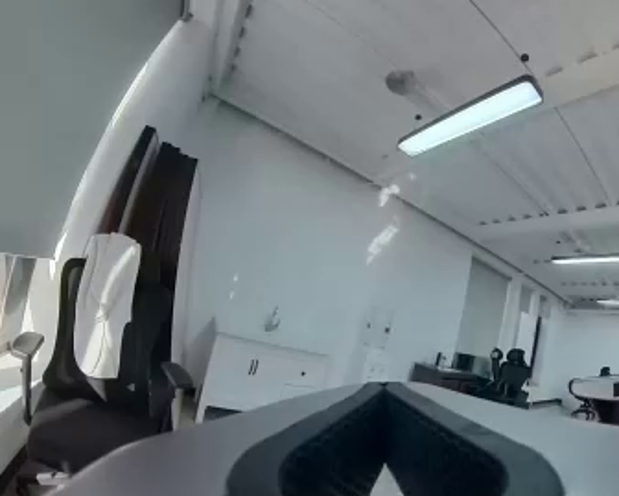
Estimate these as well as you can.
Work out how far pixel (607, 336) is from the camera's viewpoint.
3.47 metres

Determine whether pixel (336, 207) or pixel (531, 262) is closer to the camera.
Pixel (336, 207)

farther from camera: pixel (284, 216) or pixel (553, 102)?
Pixel (284, 216)

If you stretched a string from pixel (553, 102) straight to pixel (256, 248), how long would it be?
2.81 metres

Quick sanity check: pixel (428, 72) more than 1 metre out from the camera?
Yes

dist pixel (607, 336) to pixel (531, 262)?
2.51 metres

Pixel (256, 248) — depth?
2.86 metres

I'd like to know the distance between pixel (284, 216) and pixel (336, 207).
0.63 metres

